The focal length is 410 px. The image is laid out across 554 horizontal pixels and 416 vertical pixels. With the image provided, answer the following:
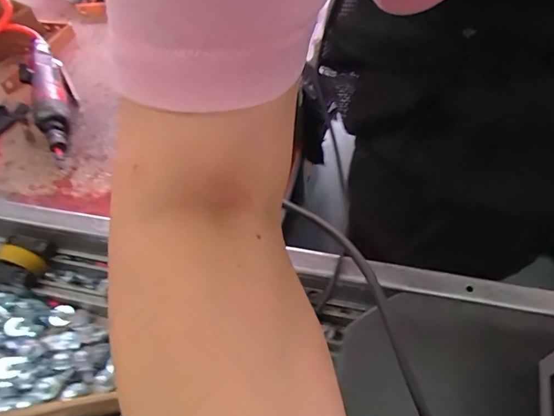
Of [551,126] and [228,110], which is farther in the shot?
[551,126]

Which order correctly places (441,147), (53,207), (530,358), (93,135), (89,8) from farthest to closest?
(89,8), (93,135), (53,207), (441,147), (530,358)

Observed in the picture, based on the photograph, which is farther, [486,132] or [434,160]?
[434,160]

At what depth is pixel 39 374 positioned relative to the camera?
38.7 cm

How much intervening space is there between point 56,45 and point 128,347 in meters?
0.64

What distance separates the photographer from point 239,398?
126 mm

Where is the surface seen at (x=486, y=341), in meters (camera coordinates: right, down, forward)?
(0.156, 0.099, 0.302)

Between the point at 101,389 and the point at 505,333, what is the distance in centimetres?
35.0

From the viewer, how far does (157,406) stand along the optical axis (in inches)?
4.91

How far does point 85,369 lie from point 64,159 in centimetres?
23.2

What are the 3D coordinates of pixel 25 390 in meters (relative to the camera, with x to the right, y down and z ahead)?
(-0.237, 0.172, 0.384)

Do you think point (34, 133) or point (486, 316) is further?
point (34, 133)

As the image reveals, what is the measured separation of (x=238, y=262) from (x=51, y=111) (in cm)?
44.7

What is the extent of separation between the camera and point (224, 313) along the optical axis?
13.2 cm

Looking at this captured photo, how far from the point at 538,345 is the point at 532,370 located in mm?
21

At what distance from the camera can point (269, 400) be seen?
0.13m

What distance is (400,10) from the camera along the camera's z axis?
213mm

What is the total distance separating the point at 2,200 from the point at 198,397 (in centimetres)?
41.3

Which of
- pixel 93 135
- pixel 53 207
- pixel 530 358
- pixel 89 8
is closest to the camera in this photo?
pixel 530 358

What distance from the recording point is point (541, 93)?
30.9 centimetres

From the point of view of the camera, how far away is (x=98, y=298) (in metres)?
0.42

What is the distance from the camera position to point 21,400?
37.6 cm

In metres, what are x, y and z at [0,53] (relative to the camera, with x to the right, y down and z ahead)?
(-0.421, -0.234, 0.620)
